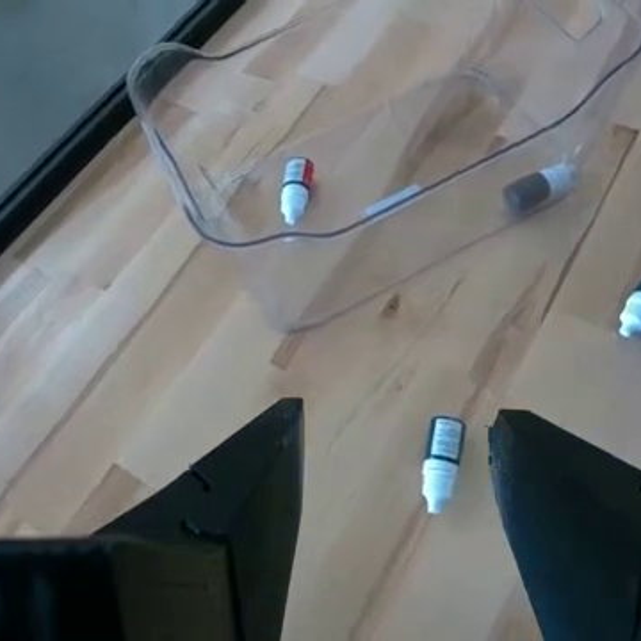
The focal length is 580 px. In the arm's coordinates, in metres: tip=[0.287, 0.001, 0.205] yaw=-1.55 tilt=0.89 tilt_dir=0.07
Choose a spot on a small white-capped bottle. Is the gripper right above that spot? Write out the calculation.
Small white-capped bottle: pixel (300, 168)
Spot straight below the gripper: (399, 576)
Offset right in the picture ≈ -0.057 m
Offset up in the picture ≈ 0.256 m
Picture right, in the arm's axes = (cos(yaw), sin(yaw)) = (cos(-1.55), sin(-1.55)) = (0.021, -1.000)
Picture up, in the arm's axes = (-sin(yaw), cos(yaw)) = (1.000, 0.021)
Move = offset right × picture right + offset up × picture up = -0.057 × (0.021, -1.000) + 0.256 × (1.000, 0.021) = (0.255, 0.062) m
Goal = tip + move = (0.287, 0.001) + (0.255, 0.062) = (0.542, 0.063) m
Length of the move = √(0.255² + 0.062²) = 0.262 m
Lined up (within 0.02 m)? 0.262 ≥ 0.02, so no
